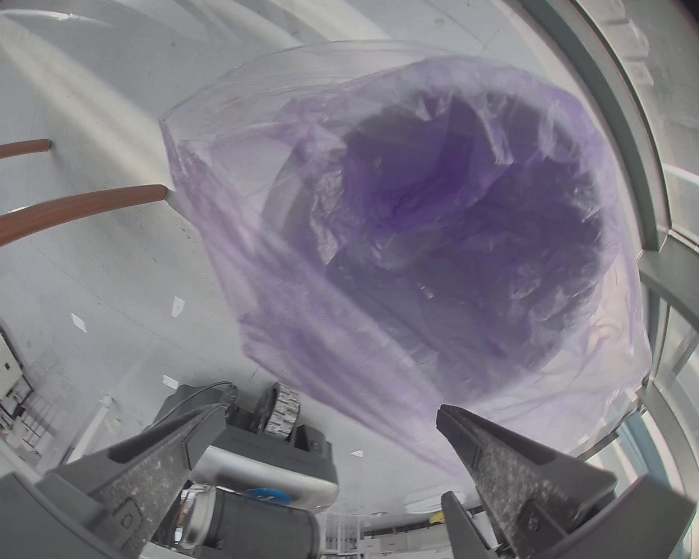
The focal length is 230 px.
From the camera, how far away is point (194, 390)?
41.7 centimetres

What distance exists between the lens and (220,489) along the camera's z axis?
9.11 inches

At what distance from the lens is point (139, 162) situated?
0.26m

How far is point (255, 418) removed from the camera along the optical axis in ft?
1.33

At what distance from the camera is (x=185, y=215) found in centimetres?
31.5

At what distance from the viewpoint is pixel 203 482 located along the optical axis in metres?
0.26

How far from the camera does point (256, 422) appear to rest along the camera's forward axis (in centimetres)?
38.9

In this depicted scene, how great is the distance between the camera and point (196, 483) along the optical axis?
0.26 metres

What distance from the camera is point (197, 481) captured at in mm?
260
